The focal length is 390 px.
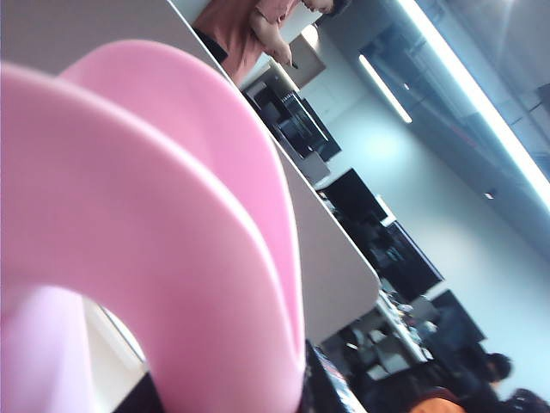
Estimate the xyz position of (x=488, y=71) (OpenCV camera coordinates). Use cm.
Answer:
(204.7, -130.8, 385.4)

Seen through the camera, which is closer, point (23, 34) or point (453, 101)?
point (23, 34)

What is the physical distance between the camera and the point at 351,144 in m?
5.307

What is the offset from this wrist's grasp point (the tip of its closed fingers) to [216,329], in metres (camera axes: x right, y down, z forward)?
(-0.003, -0.014, -0.024)

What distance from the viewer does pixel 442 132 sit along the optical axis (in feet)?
16.605

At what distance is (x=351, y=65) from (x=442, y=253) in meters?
2.806

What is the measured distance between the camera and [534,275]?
14.585 feet

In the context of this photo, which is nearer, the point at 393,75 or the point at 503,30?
the point at 503,30

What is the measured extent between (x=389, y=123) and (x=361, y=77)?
0.778 meters

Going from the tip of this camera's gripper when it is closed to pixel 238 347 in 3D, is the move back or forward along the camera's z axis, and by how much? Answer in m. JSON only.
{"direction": "back", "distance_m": 0.023}

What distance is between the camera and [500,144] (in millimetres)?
4403

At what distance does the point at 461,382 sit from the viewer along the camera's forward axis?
7.590 feet

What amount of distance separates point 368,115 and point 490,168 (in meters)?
1.654

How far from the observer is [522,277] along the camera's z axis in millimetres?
4471

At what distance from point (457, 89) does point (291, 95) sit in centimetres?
212.3

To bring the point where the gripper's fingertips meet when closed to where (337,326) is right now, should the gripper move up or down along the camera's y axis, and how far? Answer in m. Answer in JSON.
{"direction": "down", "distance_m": 0.120}

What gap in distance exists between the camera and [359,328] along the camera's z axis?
367.6cm

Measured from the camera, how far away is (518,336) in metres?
4.302

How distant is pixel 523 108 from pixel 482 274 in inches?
75.04

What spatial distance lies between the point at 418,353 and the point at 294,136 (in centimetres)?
219.0

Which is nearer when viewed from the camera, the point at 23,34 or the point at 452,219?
the point at 23,34

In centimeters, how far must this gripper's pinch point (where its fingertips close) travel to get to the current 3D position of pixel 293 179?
39.9

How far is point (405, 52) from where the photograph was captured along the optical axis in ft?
15.820

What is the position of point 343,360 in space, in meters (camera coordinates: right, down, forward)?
(0.549, 1.348, 3.400)

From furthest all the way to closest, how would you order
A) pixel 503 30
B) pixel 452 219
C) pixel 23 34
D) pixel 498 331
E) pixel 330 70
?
1. pixel 330 70
2. pixel 452 219
3. pixel 498 331
4. pixel 503 30
5. pixel 23 34

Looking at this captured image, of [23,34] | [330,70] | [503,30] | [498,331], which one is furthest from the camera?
[330,70]

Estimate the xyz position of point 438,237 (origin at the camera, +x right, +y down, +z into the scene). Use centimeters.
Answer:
(194.1, 39.8, 479.4)
